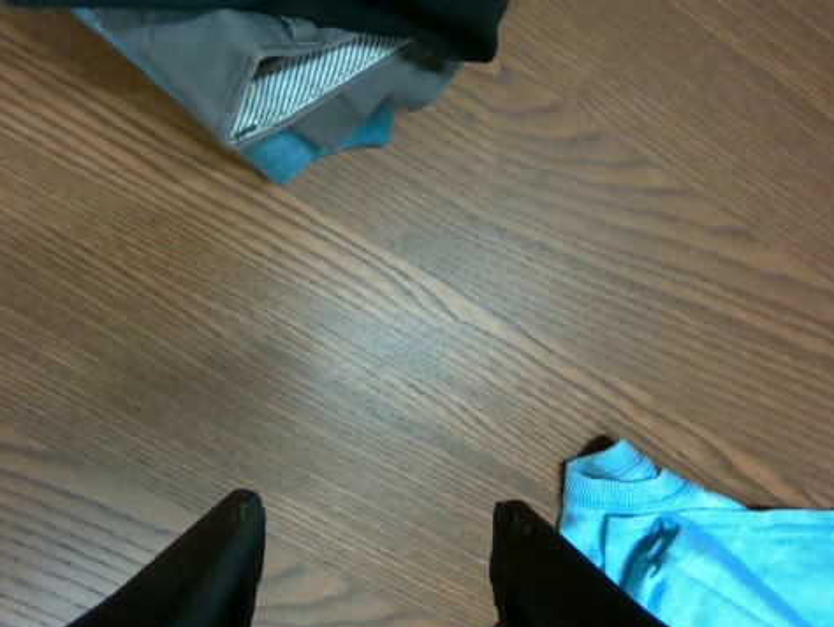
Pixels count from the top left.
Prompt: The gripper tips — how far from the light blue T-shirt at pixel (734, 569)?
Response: 327 millimeters

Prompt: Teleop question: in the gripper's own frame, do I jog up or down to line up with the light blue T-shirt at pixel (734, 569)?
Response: down

